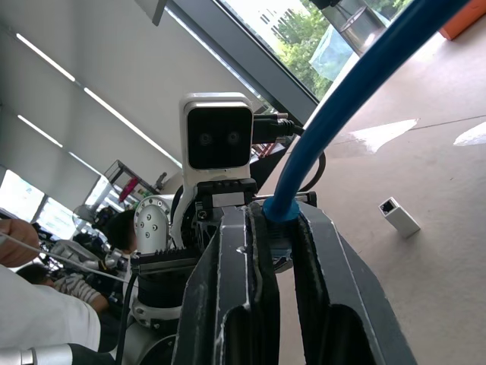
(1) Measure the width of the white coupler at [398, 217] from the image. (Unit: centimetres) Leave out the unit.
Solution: 1.7
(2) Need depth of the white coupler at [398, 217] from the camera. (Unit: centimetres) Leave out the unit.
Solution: 26.6
